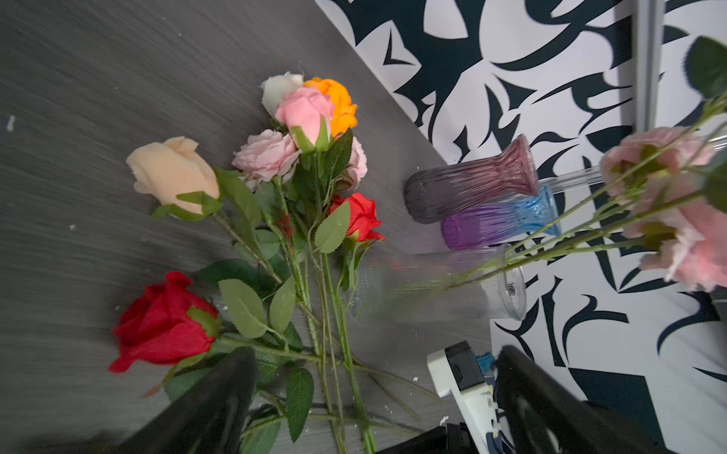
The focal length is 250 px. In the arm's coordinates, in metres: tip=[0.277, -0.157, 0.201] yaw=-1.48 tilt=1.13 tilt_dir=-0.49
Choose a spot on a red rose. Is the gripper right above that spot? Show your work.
Red rose: pixel (157, 333)
Spot straight below the gripper: (213, 349)
Error right in the image ~ -0.035 m
Error up in the image ~ 0.010 m
Image right, in the arm's axes = (cos(yaw), sin(yaw)) = (cos(-1.48), sin(-1.48)) = (0.091, -0.996)
Image up, in the arm's axes = (-sin(yaw), cos(yaw)) = (0.996, 0.091)
Move = error right * image right + error up * image up = -0.035 * (0.091, -0.996) + 0.010 * (0.996, 0.091) = (0.007, 0.036) m
New position = tip + move = (0.277, -0.157) + (0.007, 0.036) = (0.284, -0.121) m
Length of the move = sqrt(0.007**2 + 0.036**2) = 0.037 m
Lined up (within 0.02 m)? 0.037 >= 0.02, so no
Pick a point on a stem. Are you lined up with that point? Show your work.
Stem: pixel (218, 218)
Spot straight below the gripper: (213, 349)
Error right in the image ~ -0.011 m
Error up in the image ~ 0.094 m
Image right, in the arm's axes = (cos(yaw), sin(yaw)) = (cos(-1.48), sin(-1.48)) = (0.091, -0.996)
Image up, in the arm's axes = (-sin(yaw), cos(yaw)) = (0.996, 0.091)
Move = error right * image right + error up * image up = -0.011 * (0.091, -0.996) + 0.094 * (0.996, 0.091) = (0.093, 0.020) m
New position = tip + move = (0.277, -0.157) + (0.093, 0.020) = (0.370, -0.137) m
Length of the move = sqrt(0.093**2 + 0.020**2) = 0.095 m
Lined up (within 0.02 m)? 0.095 >= 0.02, so no
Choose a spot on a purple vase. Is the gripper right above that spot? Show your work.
Purple vase: pixel (440, 191)
Spot straight below the gripper: (213, 349)
Error right in the image ~ 0.314 m
Error up in the image ~ 0.227 m
Image right, in the arm's axes = (cos(yaw), sin(yaw)) = (cos(-1.48), sin(-1.48)) = (0.091, -0.996)
Image up, in the arm's axes = (-sin(yaw), cos(yaw)) = (0.996, 0.091)
Move = error right * image right + error up * image up = 0.314 * (0.091, -0.996) + 0.227 * (0.996, 0.091) = (0.255, -0.292) m
New position = tip + move = (0.277, -0.157) + (0.255, -0.292) = (0.532, -0.449) m
Length of the move = sqrt(0.255**2 + (-0.292)**2) = 0.388 m
Lined up (within 0.02 m)? 0.388 >= 0.02, so no
